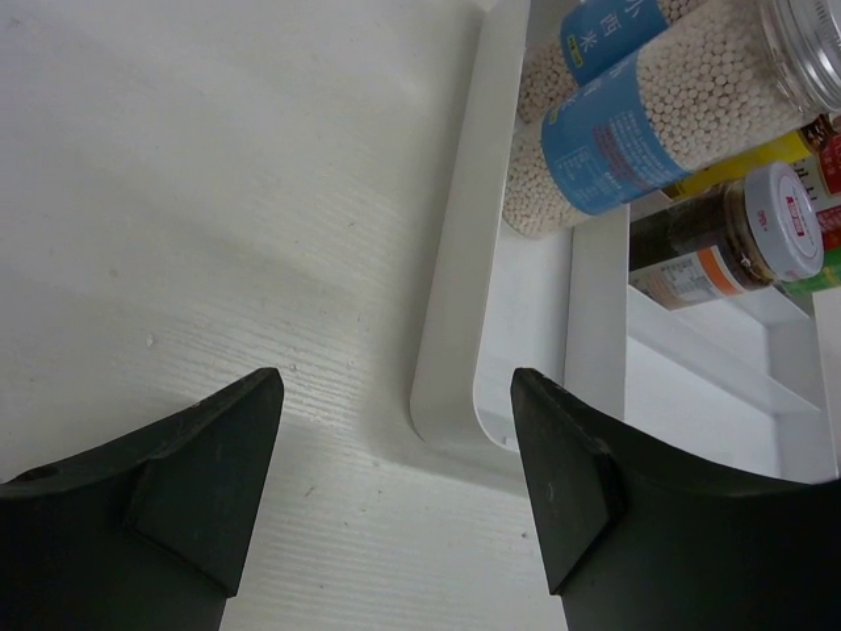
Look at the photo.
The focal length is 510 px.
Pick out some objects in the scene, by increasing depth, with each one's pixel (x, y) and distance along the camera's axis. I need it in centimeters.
1. clear jar of beads: [729, 78]; 17.9 cm
2. clear jar of beads: [595, 34]; 25.6 cm
3. yellow bottle: [791, 147]; 27.7 cm
4. white plastic storage bin: [737, 383]; 36.2 cm

